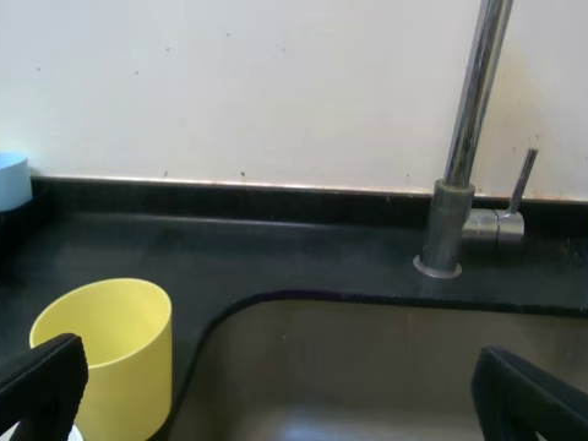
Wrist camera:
**Lateral shift needed to align the end effector with the faucet at 469,135 in meters? Just the number. Positive means right.**
0.159

**The faucet at 469,135 — how far ahead of the fingertips along the approach axis in meters? Just the number.**
0.277

